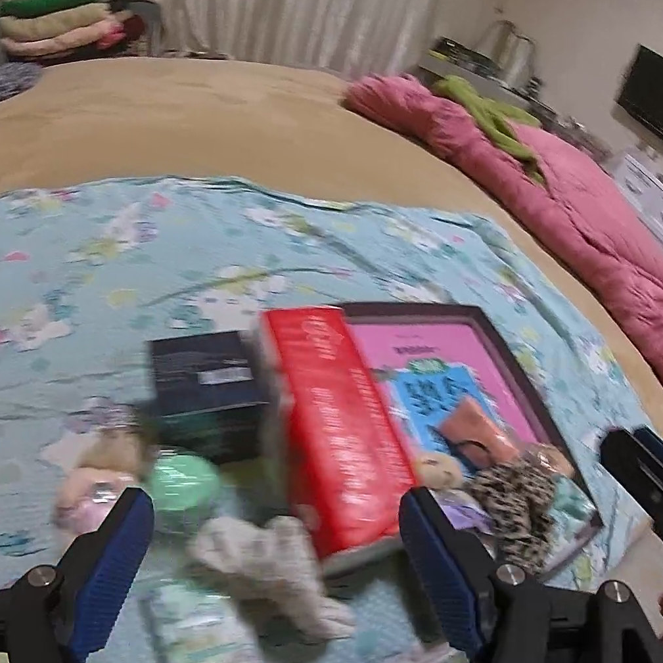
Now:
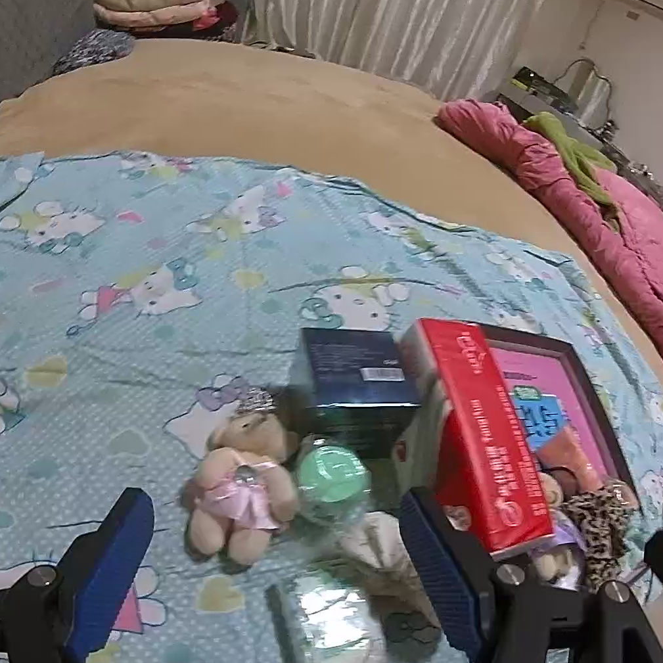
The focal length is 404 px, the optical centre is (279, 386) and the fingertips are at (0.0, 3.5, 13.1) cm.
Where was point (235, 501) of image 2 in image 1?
[90, 517]
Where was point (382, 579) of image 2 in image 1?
[244, 584]
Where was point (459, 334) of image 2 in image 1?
[308, 320]
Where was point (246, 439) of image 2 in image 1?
[99, 458]
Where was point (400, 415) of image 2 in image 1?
[251, 415]
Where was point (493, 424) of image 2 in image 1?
[345, 412]
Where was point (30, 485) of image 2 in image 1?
out of view
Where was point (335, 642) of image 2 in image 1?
[200, 648]
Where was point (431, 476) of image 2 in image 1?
[285, 474]
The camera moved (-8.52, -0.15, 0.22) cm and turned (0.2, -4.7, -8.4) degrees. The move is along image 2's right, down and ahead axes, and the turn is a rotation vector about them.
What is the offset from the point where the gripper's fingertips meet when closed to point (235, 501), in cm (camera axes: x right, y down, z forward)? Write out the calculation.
In image 1: (90, 517)
Lens distortion: too large to triangulate
Estimated depth ≈ 23.4 cm
Right of the camera ≈ -2.7 cm
Down from the camera ≈ 6.8 cm
Offset = (right, down, depth) − fingertips = (-2.7, 6.8, 23.4) − (0.0, 3.5, 13.1) = (-2.7, 3.3, 10.3) cm
Is that point where the fingertips would close? no
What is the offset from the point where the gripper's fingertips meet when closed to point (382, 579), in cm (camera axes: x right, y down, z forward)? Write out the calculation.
In image 1: (244, 584)
Lens distortion: too large to triangulate
Estimated depth ≈ 23.0 cm
Right of the camera ≈ 6.6 cm
Down from the camera ≈ 12.3 cm
Offset = (right, down, depth) − fingertips = (6.6, 12.3, 23.0) − (0.0, 3.5, 13.1) = (6.6, 8.8, 9.9) cm
Is that point where the fingertips would close? no
